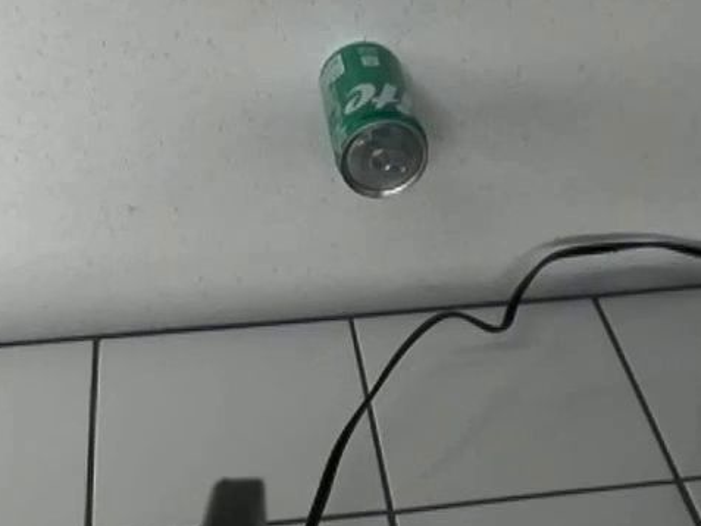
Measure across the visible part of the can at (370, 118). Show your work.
Real span ~ 5.4 cm
Endpoints: (327, 133), (412, 105)
Span in pixels = sqrt((412 - 327)**2 + (133 - 105)**2) = 89 px
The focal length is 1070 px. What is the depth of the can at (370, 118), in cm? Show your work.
Depth = focal length * real span / span in pixels = 1070 * 5.4 / 89 = 64.9 cm
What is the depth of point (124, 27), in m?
0.672
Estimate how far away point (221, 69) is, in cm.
70.1
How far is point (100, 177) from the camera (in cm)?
74.6
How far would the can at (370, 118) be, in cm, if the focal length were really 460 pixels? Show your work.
Depth = focal length * real span / span in pixels = 460 * 5.4 / 89 = 27.9 cm
